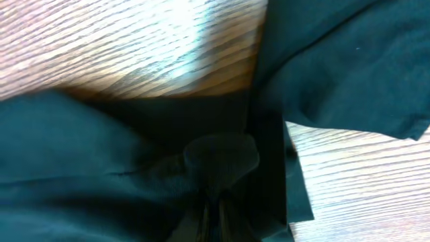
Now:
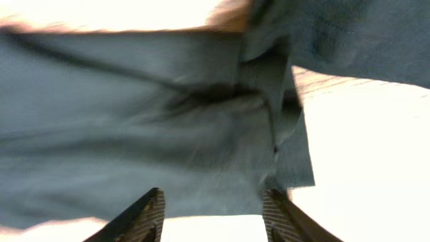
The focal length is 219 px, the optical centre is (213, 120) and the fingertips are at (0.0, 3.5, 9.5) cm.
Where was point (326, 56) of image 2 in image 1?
[312, 118]
